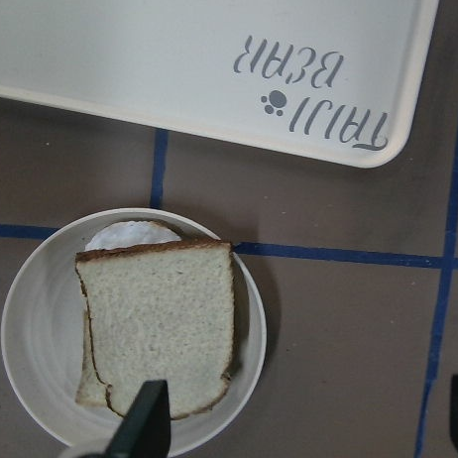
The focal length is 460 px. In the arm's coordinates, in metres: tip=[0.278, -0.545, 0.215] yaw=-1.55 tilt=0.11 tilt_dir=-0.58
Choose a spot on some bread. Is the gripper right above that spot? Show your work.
Bread: at (159, 298)
Spot straight below the gripper: (272, 284)
Error right in the picture ≈ -0.085 m
Error up in the picture ≈ 0.000 m
Picture right, in the arm's axes = (cos(yaw), sin(yaw)) = (cos(-1.55), sin(-1.55)) = (0.021, -1.000)
Picture up, in the arm's axes = (-sin(yaw), cos(yaw)) = (1.000, 0.021)
Move = error right * picture right + error up * picture up = -0.085 * (0.021, -1.000) + 0.000 * (1.000, 0.021) = (-0.002, 0.085) m
Target = tip + move = (0.278, -0.545) + (-0.002, 0.085) = (0.276, -0.460) m
Length of the move = sqrt((-0.002)^2 + 0.085^2) = 0.085 m
Lined up (within 0.02 m)? 0.085 >= 0.02, so no
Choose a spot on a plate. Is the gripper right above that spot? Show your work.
Plate: at (43, 326)
Spot straight below the gripper: (272, 284)
Error right in the picture ≈ -0.184 m
Error up in the picture ≈ -0.026 m
Picture right, in the arm's axes = (cos(yaw), sin(yaw)) = (cos(-1.55), sin(-1.55)) = (0.021, -1.000)
Picture up, in the arm's axes = (-sin(yaw), cos(yaw)) = (1.000, 0.021)
Move = error right * picture right + error up * picture up = -0.184 * (0.021, -1.000) + (-0.026) * (1.000, 0.021) = (-0.030, 0.183) m
Target = tip + move = (0.278, -0.545) + (-0.030, 0.183) = (0.248, -0.362) m
Length of the move = sqrt((-0.030)^2 + 0.183^2) = 0.185 m
Lined up (within 0.02 m)? 0.185 >= 0.02, so no
